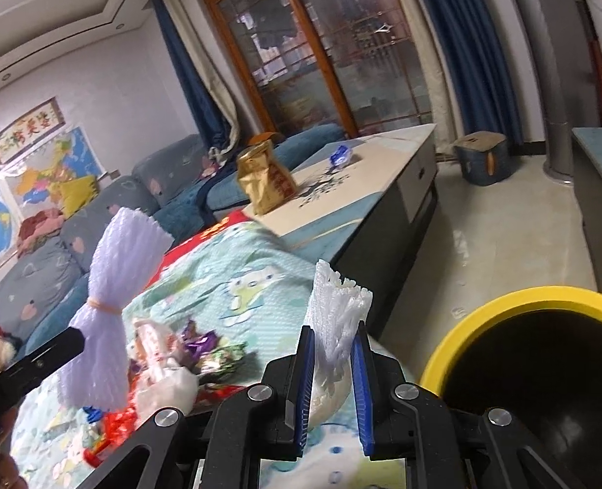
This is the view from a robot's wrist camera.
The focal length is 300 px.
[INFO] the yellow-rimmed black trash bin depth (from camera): 0.27 m
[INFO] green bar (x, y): can't see any green bar
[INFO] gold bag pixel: (264, 177)
